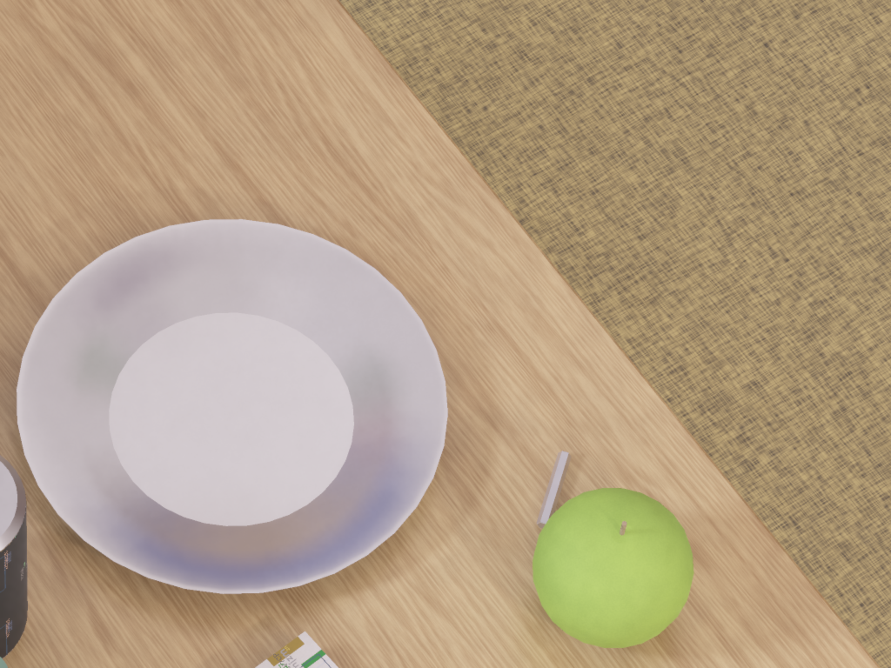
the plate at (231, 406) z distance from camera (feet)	6.8
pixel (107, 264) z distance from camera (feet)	6.8
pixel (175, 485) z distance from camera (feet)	6.7
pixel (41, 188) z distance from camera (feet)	7.0
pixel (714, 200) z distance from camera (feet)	9.5
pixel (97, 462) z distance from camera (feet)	6.7
